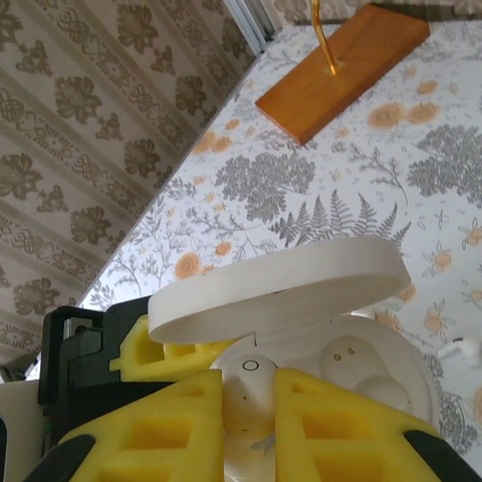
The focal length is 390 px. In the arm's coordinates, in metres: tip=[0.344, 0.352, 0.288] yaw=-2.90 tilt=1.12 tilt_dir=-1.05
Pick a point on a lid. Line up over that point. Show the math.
Lid: pixel (323, 280)
Going straight down, the gripper lands at: (247, 390)
Gap right in the picture ≈ 0.029 m
Gap up in the picture ≈ 0.010 m
Picture right, in the arm's axes = (cos(yaw), sin(yaw)) = (cos(-2.90), sin(-2.90)) = (-0.971, -0.239)
Picture up, in the arm's axes = (-sin(yaw), cos(yaw)) = (0.239, -0.971)
Move = gap right × picture right + gap up × picture up = 0.029 × (-0.971, -0.239) + 0.010 × (0.239, -0.971) = (-0.026, -0.017) m
Goal = tip + move = (0.344, 0.352) + (-0.026, -0.017) = (0.318, 0.335) m
Distance to move = √((-0.026)² + (-0.017)²) = 0.031 m
Lined up already (within 0.02 m)? 0.031 ≥ 0.02, so no
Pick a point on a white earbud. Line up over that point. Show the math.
White earbud: pixel (471, 346)
Going straight down, the gripper lands at: (247, 390)
Gap right in the picture ≈ 0.056 m
Gap up in the picture ≈ 0.080 m
Picture right, in the arm's axes = (cos(yaw), sin(yaw)) = (cos(-2.90), sin(-2.90)) = (-0.971, -0.239)
Picture up, in the arm's axes = (-sin(yaw), cos(yaw)) = (0.239, -0.971)
Move = gap right × picture right + gap up × picture up = 0.056 × (-0.971, -0.239) + 0.080 × (0.239, -0.971) = (-0.035, -0.091) m
Goal = tip + move = (0.344, 0.352) + (-0.035, -0.091) = (0.309, 0.261) m
Distance to move = √((-0.035)² + (-0.091)²) = 0.097 m
Lined up already (within 0.02 m)? 0.097 ≥ 0.02, so no
